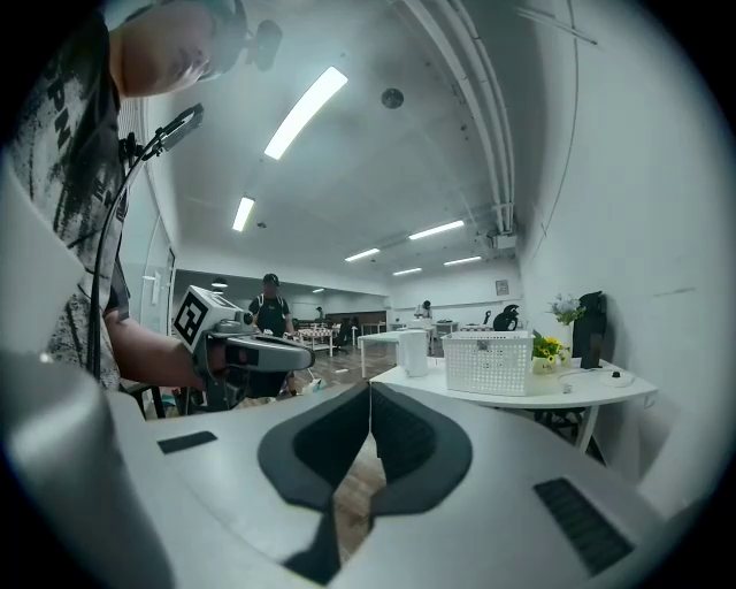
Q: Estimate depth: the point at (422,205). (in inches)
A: 147.9
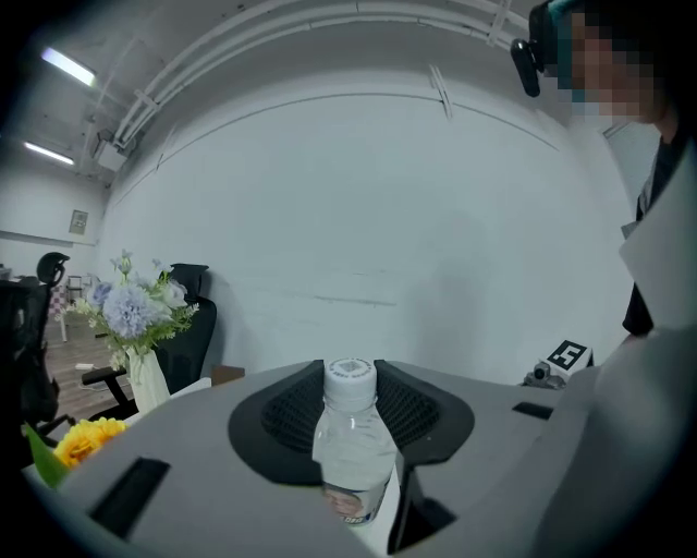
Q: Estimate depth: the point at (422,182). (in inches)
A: 22.1
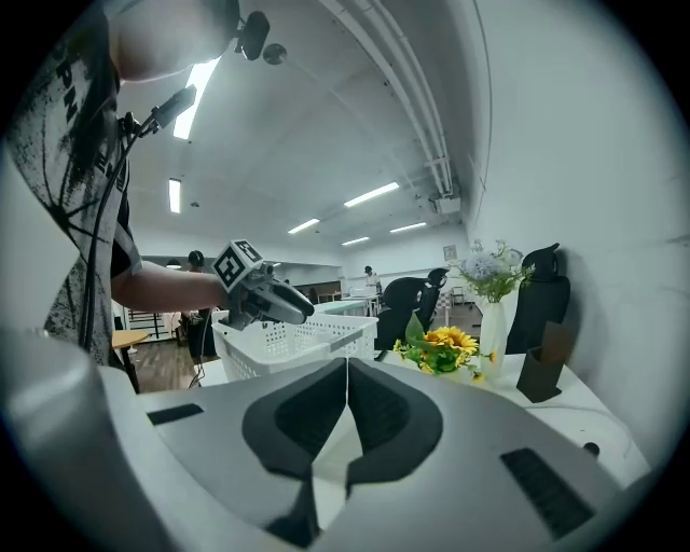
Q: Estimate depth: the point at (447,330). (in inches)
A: 13.3
